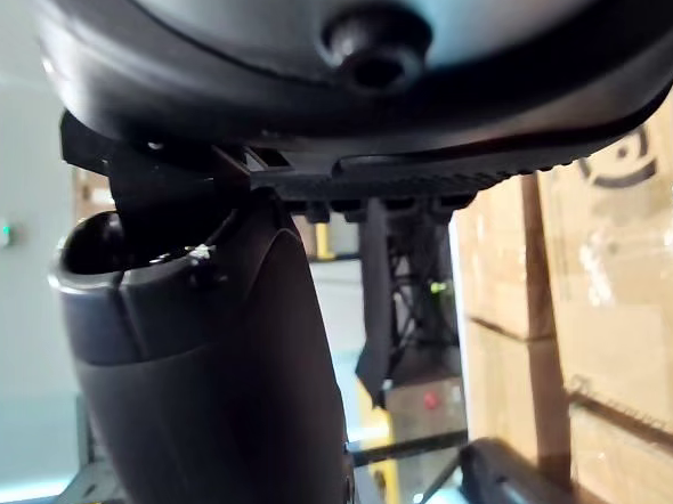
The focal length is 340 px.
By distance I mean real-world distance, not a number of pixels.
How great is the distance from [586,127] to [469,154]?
0.068 ft

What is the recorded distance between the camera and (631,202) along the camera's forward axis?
250 mm

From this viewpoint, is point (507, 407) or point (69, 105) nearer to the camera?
point (69, 105)

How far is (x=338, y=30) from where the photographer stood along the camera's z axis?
0.148 ft

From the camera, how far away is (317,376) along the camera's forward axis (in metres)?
0.081

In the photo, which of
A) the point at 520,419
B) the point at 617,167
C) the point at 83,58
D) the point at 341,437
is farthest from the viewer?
the point at 520,419

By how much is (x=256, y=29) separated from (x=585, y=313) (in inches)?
13.80

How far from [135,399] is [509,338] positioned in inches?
16.45

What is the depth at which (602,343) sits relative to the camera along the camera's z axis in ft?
0.943

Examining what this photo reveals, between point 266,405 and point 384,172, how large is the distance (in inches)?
2.09

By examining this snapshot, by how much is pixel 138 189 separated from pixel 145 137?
0.033 ft

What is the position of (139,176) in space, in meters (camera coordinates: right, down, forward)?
(-0.038, -0.015, 0.067)

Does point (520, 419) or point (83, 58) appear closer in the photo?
point (83, 58)

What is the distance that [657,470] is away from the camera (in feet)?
0.818

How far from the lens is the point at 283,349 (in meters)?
0.069

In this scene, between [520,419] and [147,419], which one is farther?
[520,419]

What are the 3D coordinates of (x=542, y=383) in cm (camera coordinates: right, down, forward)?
(21.6, 13.8, 36.0)

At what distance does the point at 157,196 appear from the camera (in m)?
0.067

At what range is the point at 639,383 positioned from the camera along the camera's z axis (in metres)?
0.260

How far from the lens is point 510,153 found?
0.069 metres

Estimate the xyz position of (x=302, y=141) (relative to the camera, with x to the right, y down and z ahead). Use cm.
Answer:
(-0.6, -2.0, 6.4)

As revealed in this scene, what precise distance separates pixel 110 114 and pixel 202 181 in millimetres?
19

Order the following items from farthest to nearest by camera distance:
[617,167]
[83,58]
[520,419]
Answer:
[520,419], [617,167], [83,58]
